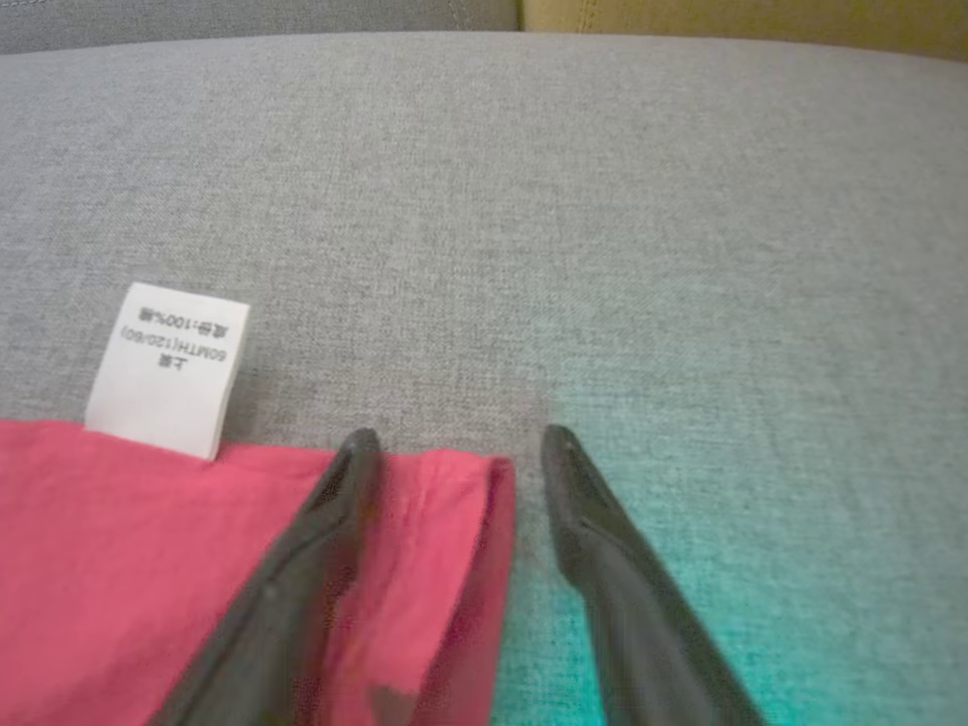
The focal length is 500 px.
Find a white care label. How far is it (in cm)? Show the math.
Position in the image: (167, 368)
Edge pixels: (148, 442), (186, 293)
Apparent size = sqrt((186 - 148)^2 + (442 - 293)^2) = 154 px
Actual size ≈ 3.1 cm
Distance = focal length * actual size / apparent size = 500 * 3.1 / 154 = 10.1 cm
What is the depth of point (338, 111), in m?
0.158
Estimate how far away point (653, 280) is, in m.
0.122
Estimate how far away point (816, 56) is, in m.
0.184
